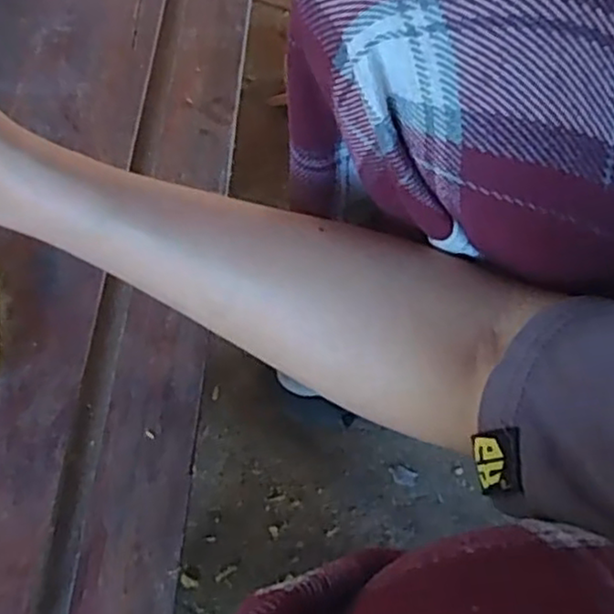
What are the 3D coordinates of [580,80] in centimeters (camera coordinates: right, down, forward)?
(8.0, -6.7, 20.4)

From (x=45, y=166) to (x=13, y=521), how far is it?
8.19 inches

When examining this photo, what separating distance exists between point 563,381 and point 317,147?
157 mm

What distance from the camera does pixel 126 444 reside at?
38.7 centimetres

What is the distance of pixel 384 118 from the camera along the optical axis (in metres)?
0.231

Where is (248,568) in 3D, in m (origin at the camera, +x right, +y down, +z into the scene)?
(-0.048, 0.206, 0.539)

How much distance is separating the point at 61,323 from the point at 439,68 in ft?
0.972

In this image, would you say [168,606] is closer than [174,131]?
Yes

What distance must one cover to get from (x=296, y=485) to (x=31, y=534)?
25.5 centimetres

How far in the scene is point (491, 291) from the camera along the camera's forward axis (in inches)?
10.42

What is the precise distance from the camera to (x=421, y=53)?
0.687ft

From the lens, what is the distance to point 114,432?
39.2 centimetres

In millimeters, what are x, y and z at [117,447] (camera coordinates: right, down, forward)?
(-110, 81, 386)

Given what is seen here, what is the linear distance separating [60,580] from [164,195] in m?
0.227

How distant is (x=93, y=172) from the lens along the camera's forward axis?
0.909 feet

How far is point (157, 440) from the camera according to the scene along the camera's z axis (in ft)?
1.286

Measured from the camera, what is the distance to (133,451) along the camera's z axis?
0.386m

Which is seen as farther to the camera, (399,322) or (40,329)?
(40,329)

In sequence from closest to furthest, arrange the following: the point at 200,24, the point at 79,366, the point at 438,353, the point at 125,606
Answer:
the point at 438,353 < the point at 125,606 < the point at 79,366 < the point at 200,24

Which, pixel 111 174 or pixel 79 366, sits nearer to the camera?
pixel 111 174

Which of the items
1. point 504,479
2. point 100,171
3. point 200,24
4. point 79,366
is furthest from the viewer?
point 200,24

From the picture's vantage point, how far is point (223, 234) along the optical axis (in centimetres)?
26.9

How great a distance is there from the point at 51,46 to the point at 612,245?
0.469m
